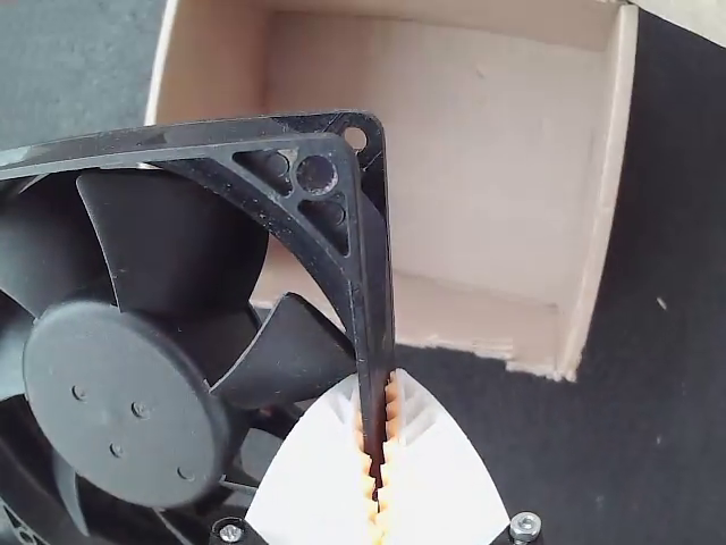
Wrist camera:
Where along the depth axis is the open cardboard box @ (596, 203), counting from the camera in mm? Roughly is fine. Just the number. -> 189
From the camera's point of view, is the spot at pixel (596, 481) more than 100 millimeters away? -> Yep.
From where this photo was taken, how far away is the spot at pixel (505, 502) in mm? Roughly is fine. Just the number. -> 305
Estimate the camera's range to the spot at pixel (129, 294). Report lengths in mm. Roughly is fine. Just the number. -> 132
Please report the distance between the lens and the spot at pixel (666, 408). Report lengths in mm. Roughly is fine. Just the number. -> 270
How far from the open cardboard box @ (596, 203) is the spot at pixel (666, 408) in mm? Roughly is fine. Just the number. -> 139
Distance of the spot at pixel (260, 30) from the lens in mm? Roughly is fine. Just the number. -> 296
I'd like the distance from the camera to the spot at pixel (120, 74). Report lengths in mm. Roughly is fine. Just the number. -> 337
